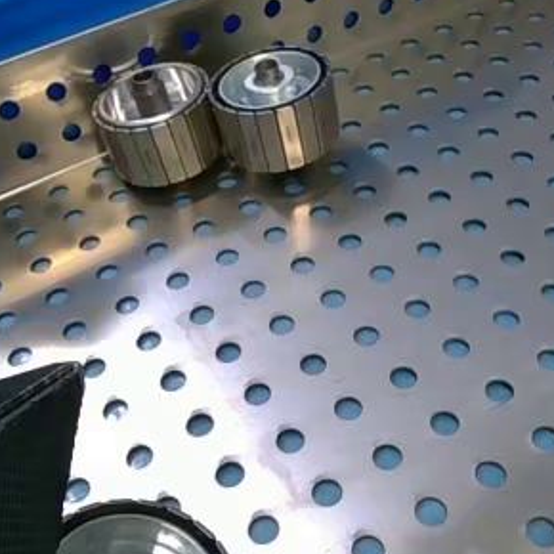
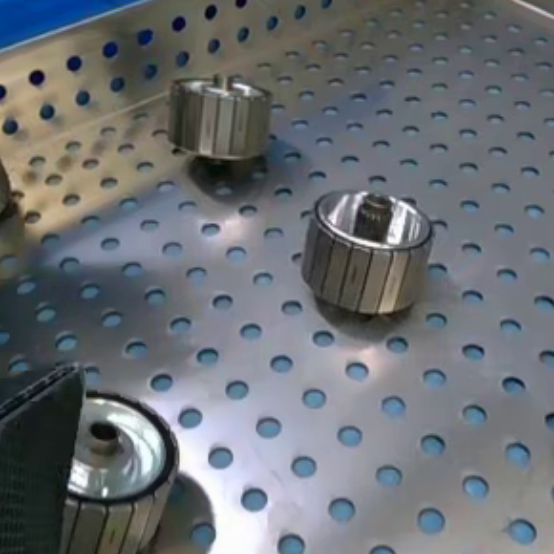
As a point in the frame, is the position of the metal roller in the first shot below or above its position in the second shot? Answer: above
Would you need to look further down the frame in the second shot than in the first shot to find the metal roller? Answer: yes
